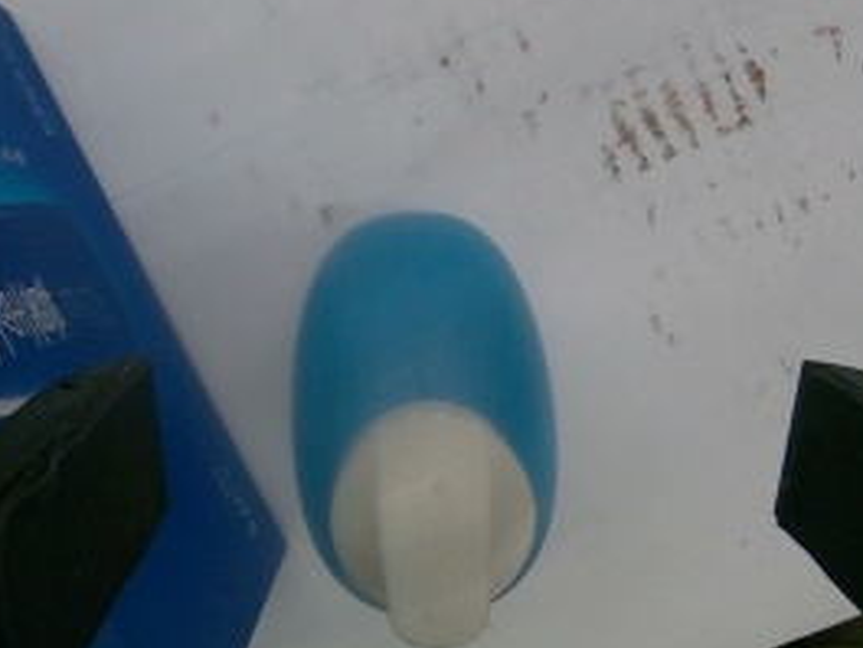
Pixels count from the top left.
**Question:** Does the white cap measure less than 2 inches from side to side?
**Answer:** yes

